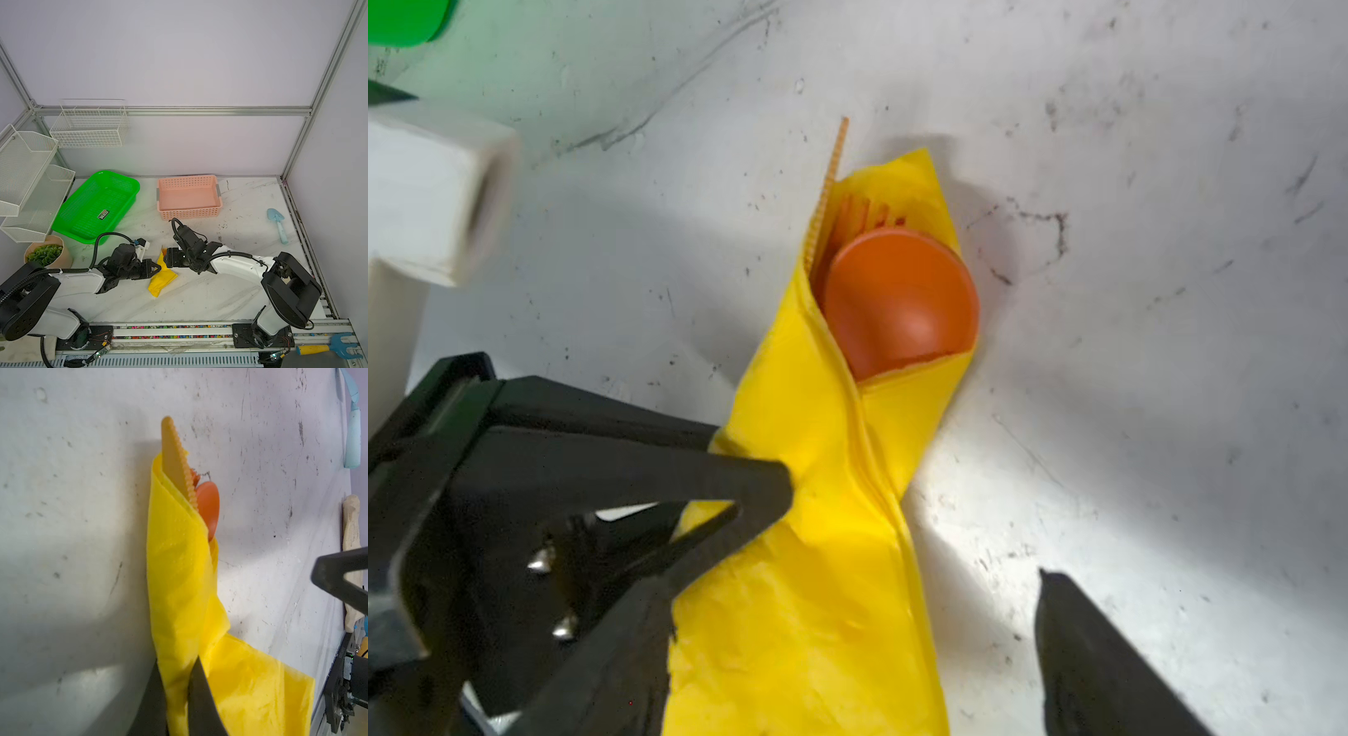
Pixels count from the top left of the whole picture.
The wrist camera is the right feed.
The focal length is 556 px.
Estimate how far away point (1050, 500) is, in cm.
14.0
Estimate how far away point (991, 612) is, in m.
0.148
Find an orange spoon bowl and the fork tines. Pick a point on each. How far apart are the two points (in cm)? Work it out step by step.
Orange spoon bowl: pixel (897, 300), depth ≈ 14.1 cm
Fork tines: pixel (843, 213), depth ≈ 14.6 cm
Difference across the image ≈ 2.5 cm
Depth difference = 14.6 - 14.1 = 0.5 cm
Total distance = √(difference across the image² + depth difference²) = √(2.5² + 0.5²) = 2.5 cm
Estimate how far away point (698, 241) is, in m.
0.198
